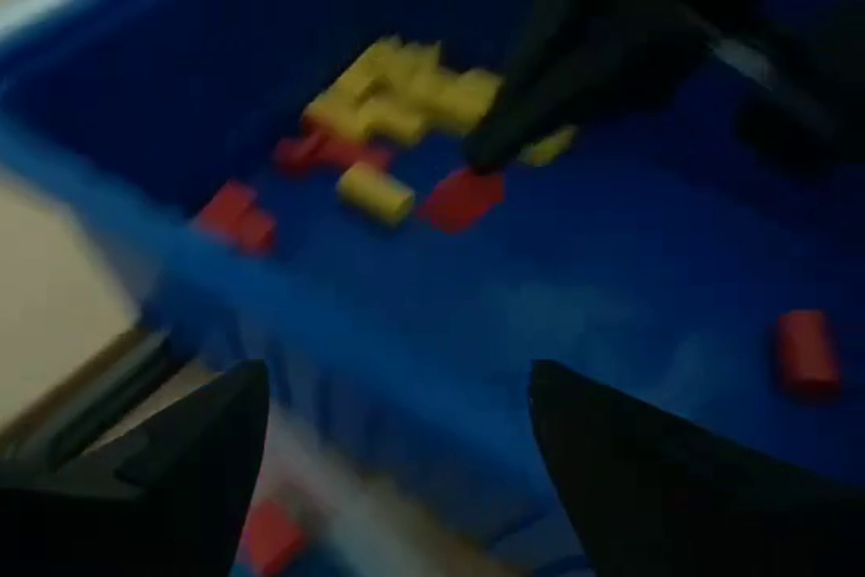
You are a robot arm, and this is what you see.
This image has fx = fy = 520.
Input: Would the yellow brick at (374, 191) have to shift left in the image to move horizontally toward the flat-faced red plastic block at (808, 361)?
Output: no
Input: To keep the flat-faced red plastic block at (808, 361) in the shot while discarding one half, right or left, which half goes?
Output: left
